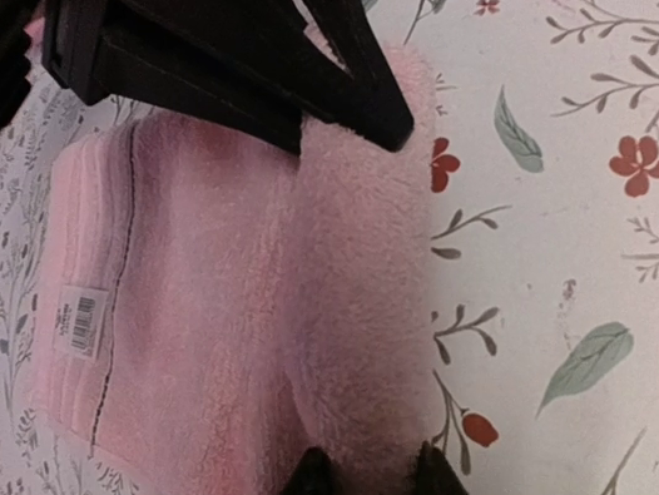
If I rotate the picture 270 degrees clockwise, is the gripper below or above the white tag at (82, 306)?
1: below
2: above

2

Swinging the camera to the left, is the white tag at (82, 306) lost from view earlier or later than the middle of the current shot?
1: earlier
2: later

2

